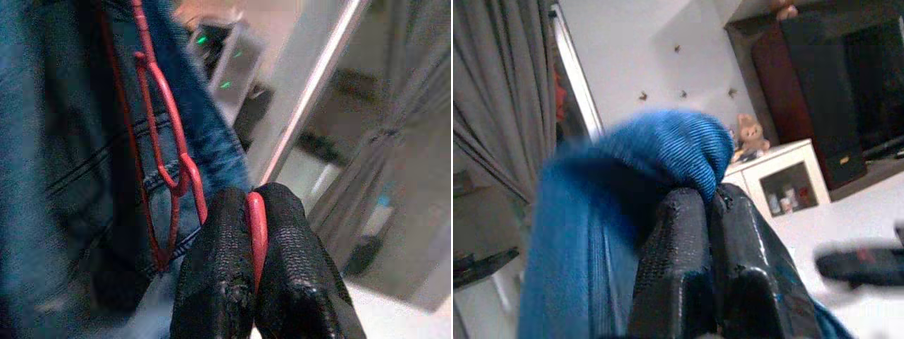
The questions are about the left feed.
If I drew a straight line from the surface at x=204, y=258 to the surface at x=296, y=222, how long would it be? 1.0 in.
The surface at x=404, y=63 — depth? 43.7 in.
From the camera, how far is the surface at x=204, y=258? 2.5 in.
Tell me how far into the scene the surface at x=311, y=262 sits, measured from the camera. 2.4 in.
